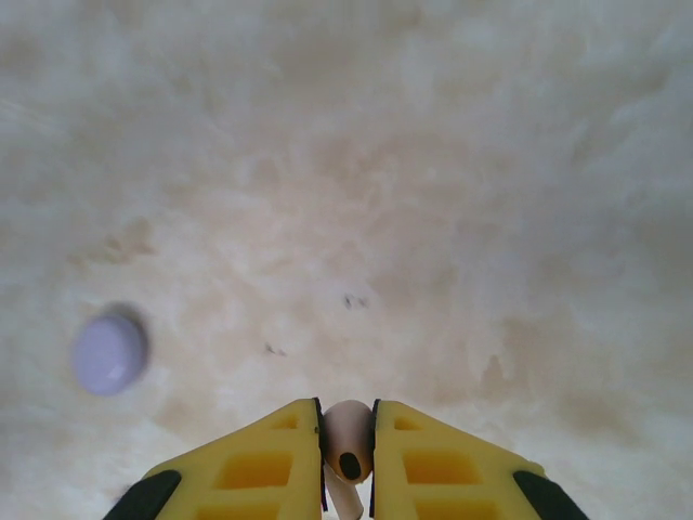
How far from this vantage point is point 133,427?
0.261 m

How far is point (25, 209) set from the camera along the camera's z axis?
32.5cm

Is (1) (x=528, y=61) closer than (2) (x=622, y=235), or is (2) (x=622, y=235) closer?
(2) (x=622, y=235)

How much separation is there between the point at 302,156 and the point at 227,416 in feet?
0.499

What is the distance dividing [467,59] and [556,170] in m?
0.073

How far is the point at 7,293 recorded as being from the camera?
0.321m

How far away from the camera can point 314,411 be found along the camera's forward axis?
3.32 inches

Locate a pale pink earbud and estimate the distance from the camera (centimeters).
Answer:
[349,439], 8.1 centimeters

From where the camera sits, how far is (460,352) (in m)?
0.197

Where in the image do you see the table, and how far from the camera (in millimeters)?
(455, 195), 207 millimeters

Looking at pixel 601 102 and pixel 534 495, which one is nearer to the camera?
pixel 534 495

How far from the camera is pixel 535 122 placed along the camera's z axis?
0.647 feet

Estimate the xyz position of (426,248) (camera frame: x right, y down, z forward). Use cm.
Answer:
(3.9, -0.8, 20.9)

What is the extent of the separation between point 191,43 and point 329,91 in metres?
0.115

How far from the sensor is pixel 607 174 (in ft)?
0.603

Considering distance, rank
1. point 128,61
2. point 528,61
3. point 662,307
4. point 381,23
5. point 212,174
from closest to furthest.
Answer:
point 662,307, point 528,61, point 381,23, point 212,174, point 128,61

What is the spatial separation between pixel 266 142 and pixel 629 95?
0.601 ft

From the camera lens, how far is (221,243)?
0.254 m

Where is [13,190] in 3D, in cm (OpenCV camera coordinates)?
(-26.3, -5.9, 33.3)
